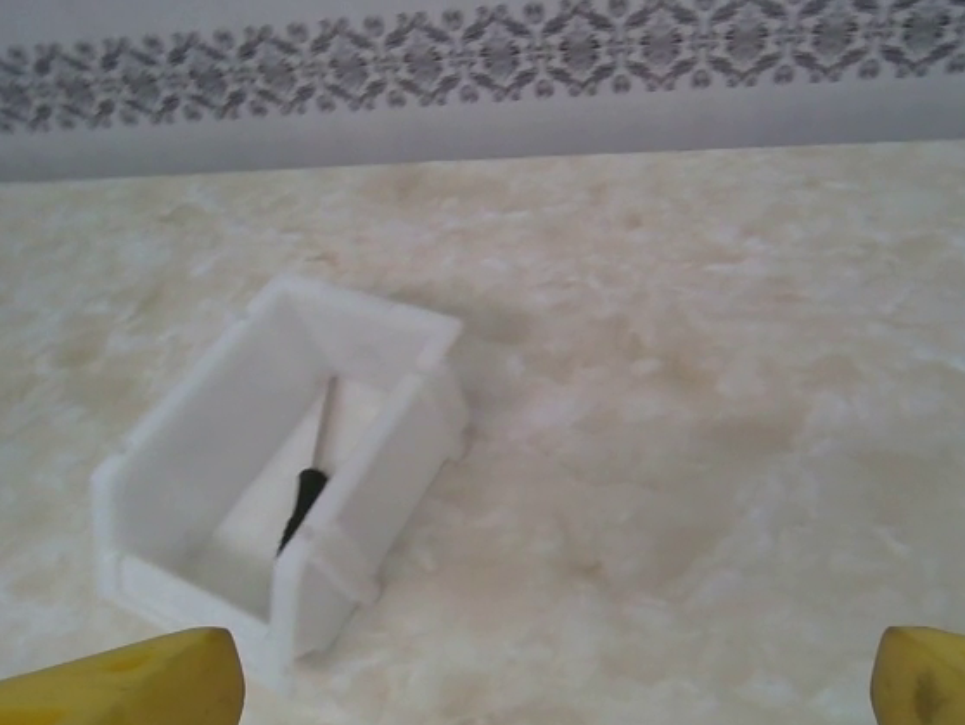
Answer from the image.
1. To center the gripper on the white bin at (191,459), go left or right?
Easy: left.
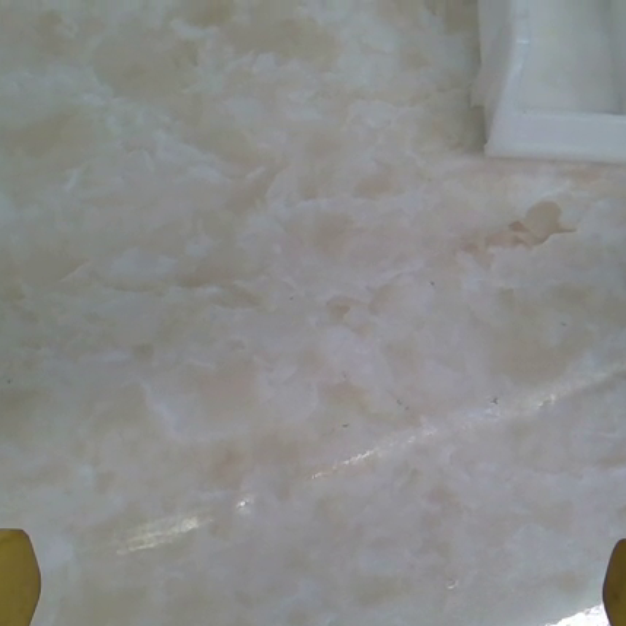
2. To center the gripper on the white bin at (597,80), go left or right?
Easy: right.
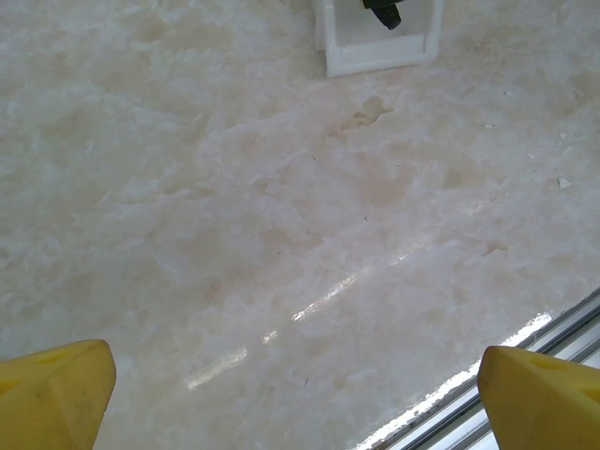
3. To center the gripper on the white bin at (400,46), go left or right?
Easy: right.
